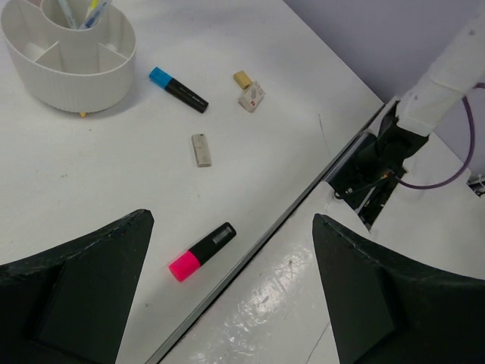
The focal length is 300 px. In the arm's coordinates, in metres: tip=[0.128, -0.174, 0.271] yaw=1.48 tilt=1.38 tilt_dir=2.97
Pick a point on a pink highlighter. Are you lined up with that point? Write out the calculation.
Pink highlighter: pixel (202, 251)
Spot straight below the gripper: (155, 289)
Error right in the image ≈ 0.052 m
Error up in the image ≈ 0.049 m
Image right, in the arm's axes = (cos(yaw), sin(yaw)) = (cos(1.48), sin(1.48)) = (0.091, 0.996)
Image up, in the arm's axes = (-sin(yaw), cos(yaw)) = (-0.996, 0.091)
Move = error right · image right + error up · image up = 0.052 · (0.091, 0.996) + 0.049 · (-0.996, 0.091) = (-0.044, 0.056) m
Target = tip + move = (0.128, -0.174) + (-0.044, 0.056) = (0.084, -0.118) m
Distance to move = √((-0.044)² + 0.056²) = 0.071 m
Lined up (within 0.02 m)? 0.071 ≥ 0.02, so no
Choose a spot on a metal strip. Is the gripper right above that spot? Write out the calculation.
Metal strip: pixel (271, 230)
Spot straight below the gripper: (155, 289)
Error right in the image ≈ 0.166 m
Error up in the image ≈ 0.099 m
Image right, in the arm's axes = (cos(yaw), sin(yaw)) = (cos(1.48), sin(1.48)) = (0.091, 0.996)
Image up, in the arm's axes = (-sin(yaw), cos(yaw)) = (-0.996, 0.091)
Move = error right · image right + error up · image up = 0.166 · (0.091, 0.996) + 0.099 · (-0.996, 0.091) = (-0.083, 0.174) m
Target = tip + move = (0.128, -0.174) + (-0.083, 0.174) = (0.045, 0.000) m
Distance to move = √((-0.083)² + 0.174²) = 0.193 m
Lined up (within 0.02 m)? 0.193 ≥ 0.02, so no
